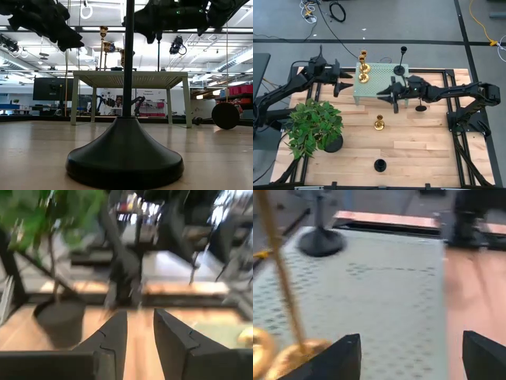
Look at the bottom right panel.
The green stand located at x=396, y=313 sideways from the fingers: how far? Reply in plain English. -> Roughly 0.4 cm left.
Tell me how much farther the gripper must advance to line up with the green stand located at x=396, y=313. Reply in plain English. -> Around 15.0 cm to go.
